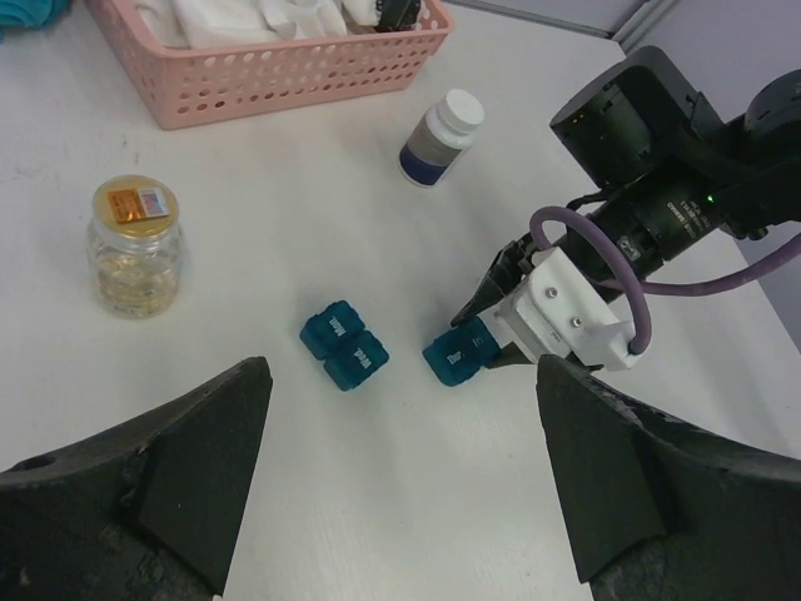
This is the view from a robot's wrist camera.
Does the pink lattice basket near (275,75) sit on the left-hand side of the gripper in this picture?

yes

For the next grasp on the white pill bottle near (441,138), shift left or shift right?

right

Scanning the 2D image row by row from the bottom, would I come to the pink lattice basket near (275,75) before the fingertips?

no

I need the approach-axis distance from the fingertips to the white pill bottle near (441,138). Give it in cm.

approximately 29.8 centimeters

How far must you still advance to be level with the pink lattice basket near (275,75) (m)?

approximately 0.308 meters

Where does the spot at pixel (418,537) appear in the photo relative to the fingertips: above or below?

below

